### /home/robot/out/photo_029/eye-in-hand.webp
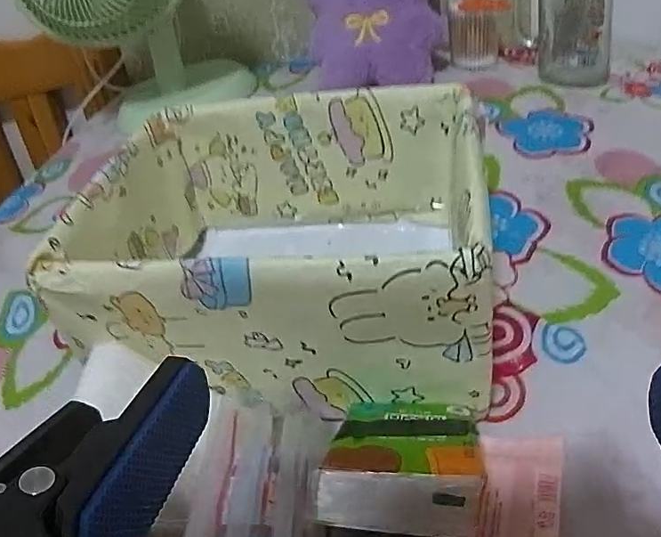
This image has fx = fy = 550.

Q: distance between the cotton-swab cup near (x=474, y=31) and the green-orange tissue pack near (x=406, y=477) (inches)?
19.6 inches
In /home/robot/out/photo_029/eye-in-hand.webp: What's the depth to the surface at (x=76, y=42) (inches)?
19.2 inches
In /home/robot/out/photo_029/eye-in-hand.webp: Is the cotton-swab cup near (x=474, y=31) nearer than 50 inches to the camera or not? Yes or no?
yes
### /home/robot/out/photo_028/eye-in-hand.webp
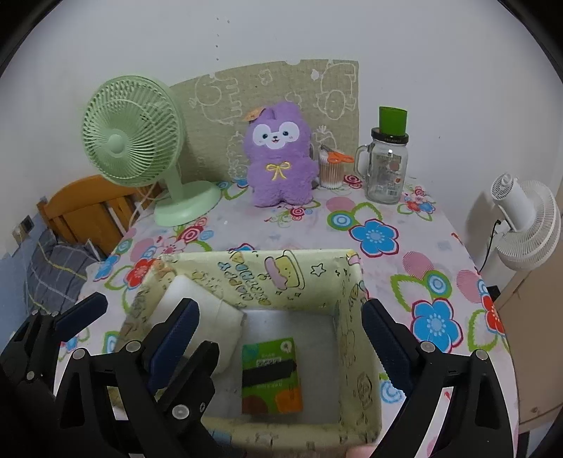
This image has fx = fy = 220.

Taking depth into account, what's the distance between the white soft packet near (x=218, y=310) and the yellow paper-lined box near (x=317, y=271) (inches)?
4.2 inches
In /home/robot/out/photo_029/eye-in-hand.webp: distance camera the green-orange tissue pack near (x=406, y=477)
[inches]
6.3 inches
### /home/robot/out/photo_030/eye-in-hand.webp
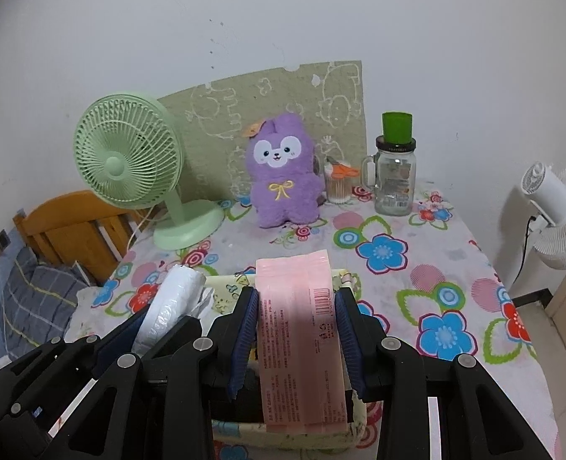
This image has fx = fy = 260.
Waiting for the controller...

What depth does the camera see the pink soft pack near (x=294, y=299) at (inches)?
4.8 inches
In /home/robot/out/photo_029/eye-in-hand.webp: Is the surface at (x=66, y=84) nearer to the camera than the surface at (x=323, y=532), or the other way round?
the surface at (x=323, y=532)
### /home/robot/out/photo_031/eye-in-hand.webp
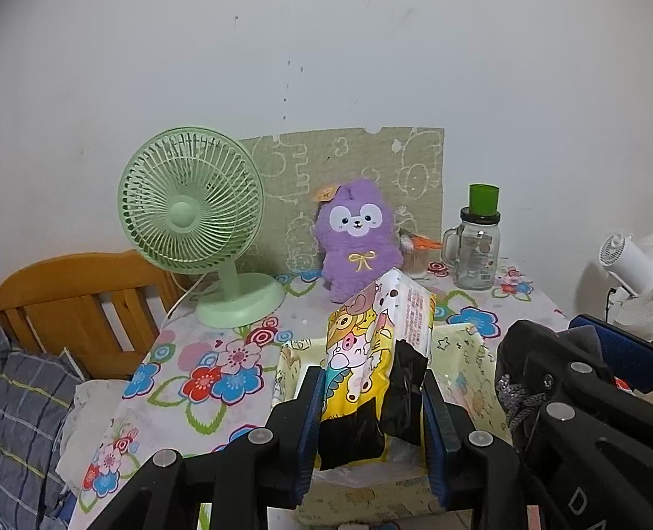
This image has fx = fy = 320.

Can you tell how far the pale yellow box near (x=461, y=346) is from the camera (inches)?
12.0 inches
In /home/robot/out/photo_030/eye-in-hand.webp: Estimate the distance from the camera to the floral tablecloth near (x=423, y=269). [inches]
13.2 inches
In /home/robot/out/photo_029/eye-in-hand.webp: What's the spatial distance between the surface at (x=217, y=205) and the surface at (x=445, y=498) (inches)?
10.0 inches
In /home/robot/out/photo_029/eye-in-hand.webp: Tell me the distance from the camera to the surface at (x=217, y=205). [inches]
14.1 inches
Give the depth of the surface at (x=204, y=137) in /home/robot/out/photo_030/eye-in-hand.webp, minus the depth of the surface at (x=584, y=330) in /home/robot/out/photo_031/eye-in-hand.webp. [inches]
17.5 inches
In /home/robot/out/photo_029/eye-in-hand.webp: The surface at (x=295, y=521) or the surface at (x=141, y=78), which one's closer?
the surface at (x=295, y=521)
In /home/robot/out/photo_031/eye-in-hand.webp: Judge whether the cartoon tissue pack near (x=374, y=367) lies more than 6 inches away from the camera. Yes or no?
no
